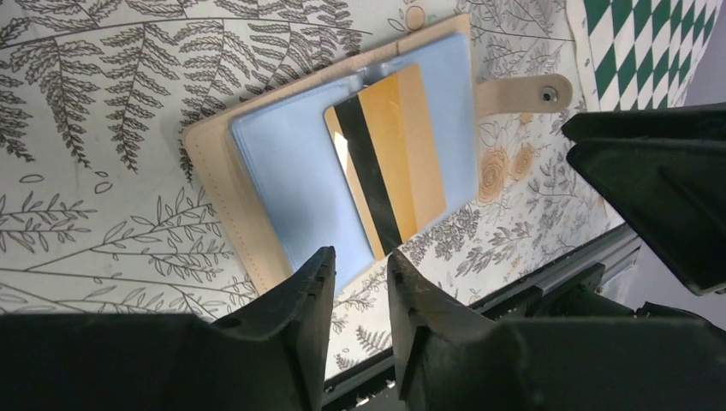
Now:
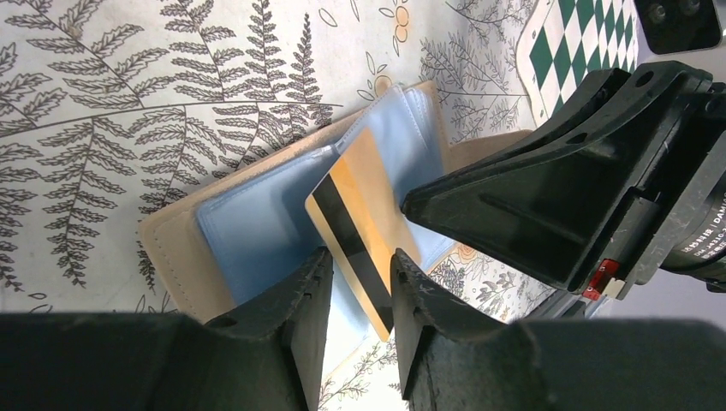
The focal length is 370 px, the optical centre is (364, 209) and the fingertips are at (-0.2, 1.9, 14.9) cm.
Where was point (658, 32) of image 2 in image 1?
out of view
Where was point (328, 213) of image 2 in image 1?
[352, 143]
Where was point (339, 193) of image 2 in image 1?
[366, 125]
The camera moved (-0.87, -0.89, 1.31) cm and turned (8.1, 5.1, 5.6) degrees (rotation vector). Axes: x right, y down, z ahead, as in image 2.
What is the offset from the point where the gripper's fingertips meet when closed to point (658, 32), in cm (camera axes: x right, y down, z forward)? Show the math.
Same point in image 1: out of view, so can't triangulate
Depth: about 17.6 cm
Right of the camera: about 14.2 cm
Down from the camera: about -8.5 cm
From the fingertips = (right, down, depth) - fingertips = (14.2, -8.5, 17.6) - (-0.2, 1.9, 14.9) = (14.4, -10.4, 2.7) cm
If I closed now, would that point be between the fingertips? no
